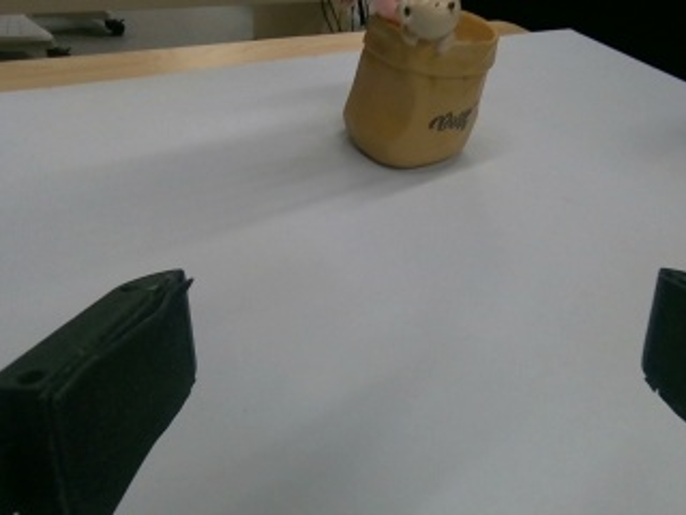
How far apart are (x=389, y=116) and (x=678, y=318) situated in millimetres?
214

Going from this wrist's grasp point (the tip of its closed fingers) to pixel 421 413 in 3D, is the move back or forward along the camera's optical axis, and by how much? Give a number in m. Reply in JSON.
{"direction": "forward", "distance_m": 0.057}

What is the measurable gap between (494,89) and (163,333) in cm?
40.4

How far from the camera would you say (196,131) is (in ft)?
0.95

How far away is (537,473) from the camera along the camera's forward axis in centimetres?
15.8

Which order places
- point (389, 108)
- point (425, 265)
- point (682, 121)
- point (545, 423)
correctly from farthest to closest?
point (682, 121) → point (389, 108) → point (425, 265) → point (545, 423)

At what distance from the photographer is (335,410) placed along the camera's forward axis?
0.17 metres

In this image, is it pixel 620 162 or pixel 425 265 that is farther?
pixel 620 162

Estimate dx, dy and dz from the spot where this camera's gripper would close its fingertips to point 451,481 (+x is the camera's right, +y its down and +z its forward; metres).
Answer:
(0.020, 0.067, 0.040)

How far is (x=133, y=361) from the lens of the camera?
2.75 inches

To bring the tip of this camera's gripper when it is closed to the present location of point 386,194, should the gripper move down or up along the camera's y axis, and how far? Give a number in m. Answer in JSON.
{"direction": "up", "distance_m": 0.044}

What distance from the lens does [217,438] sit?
0.508 ft

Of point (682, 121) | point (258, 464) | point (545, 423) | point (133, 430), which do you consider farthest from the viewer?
point (682, 121)

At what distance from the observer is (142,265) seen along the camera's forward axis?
20.6 centimetres

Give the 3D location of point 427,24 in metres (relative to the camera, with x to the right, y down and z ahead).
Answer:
(0.042, -0.114, 0.225)

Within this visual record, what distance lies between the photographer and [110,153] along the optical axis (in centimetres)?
26.3

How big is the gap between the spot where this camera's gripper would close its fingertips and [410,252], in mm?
124

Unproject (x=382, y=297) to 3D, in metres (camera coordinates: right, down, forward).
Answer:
(0.018, 0.018, 0.209)

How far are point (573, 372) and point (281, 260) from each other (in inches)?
5.41

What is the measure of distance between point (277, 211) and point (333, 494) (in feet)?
0.47

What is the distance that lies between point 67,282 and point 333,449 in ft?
0.42

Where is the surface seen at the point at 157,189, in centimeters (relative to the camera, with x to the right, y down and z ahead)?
(-9.5, -3.5, 24.5)

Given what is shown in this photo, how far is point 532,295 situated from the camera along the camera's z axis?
0.732 ft

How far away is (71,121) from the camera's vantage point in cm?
28.2

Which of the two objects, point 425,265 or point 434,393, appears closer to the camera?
point 434,393

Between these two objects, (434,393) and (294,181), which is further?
(294,181)
